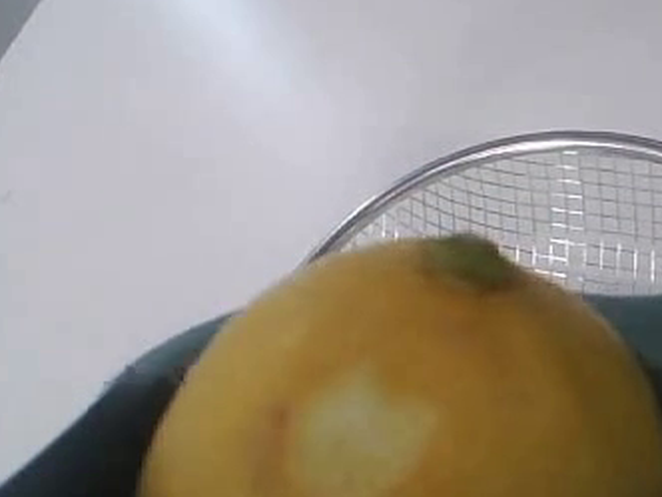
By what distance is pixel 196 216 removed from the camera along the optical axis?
46.1cm

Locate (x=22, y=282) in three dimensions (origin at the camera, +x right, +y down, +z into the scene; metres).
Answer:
(-0.147, 0.016, 0.484)

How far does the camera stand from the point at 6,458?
0.432 meters

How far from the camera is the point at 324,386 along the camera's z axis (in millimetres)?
87

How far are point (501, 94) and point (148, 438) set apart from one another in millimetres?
353

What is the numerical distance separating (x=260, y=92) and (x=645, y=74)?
0.617 feet

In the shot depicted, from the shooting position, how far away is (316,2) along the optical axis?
51.1 cm

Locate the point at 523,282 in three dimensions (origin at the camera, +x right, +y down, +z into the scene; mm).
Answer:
(19, 3, 99)

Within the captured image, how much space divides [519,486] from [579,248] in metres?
0.272

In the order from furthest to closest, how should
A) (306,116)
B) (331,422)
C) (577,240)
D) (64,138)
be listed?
(64,138), (306,116), (577,240), (331,422)

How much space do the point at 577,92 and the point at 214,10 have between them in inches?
8.71

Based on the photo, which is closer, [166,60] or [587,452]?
[587,452]

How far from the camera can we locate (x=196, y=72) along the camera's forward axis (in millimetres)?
517

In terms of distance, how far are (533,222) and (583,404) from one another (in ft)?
0.874

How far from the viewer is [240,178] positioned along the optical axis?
18.24 inches

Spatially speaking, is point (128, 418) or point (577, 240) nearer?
point (128, 418)

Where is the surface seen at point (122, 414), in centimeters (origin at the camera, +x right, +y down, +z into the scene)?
(-2.1, 1.7, 10.5)

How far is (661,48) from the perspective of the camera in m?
0.412

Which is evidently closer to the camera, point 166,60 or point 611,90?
point 611,90

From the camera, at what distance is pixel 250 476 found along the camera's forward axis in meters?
0.086

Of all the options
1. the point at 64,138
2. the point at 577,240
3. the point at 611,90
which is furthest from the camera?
the point at 64,138

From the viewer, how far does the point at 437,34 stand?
0.465 meters
